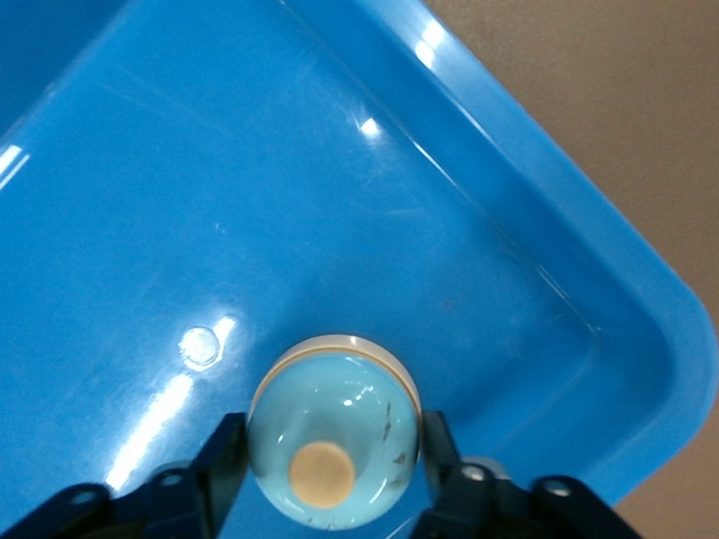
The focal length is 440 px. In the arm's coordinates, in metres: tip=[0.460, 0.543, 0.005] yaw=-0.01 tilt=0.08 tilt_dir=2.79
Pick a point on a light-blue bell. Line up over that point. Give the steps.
Light-blue bell: pixel (334, 431)
Spot straight below the gripper: (333, 429)
Error right in the image ≈ 0.006 m
Error up in the image ≈ 0.014 m
Image right, in the arm's axes = (cos(yaw), sin(yaw)) = (cos(-0.01), sin(-0.01)) = (1.000, -0.010)
Image up, in the arm's axes = (-sin(yaw), cos(yaw)) = (0.010, 1.000)
Move = error right * image right + error up * image up = 0.006 * (1.000, -0.010) + 0.014 * (0.010, 1.000) = (0.006, 0.014) m
New position = tip + move = (0.460, 0.543) + (0.006, 0.014) = (0.466, 0.557) m
Distance to move = sqrt(0.006^2 + 0.014^2) = 0.015 m
Already lined up (within 0.02 m)? 0.015 < 0.02, so yes
